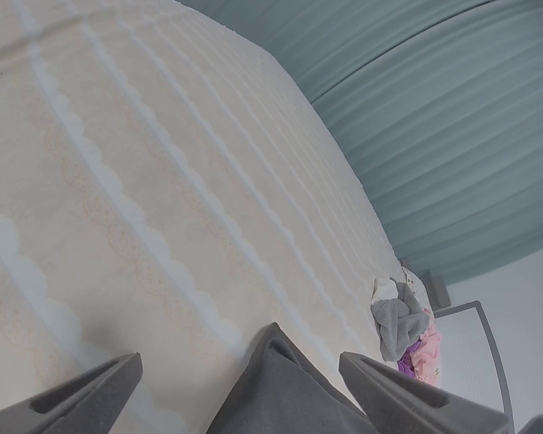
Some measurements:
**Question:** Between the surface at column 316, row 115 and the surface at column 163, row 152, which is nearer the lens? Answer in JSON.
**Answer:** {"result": "surface at column 163, row 152"}

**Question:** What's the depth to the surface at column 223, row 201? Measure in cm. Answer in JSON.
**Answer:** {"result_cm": 21.2}

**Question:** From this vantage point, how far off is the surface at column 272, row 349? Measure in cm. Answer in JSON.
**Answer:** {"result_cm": 16.3}

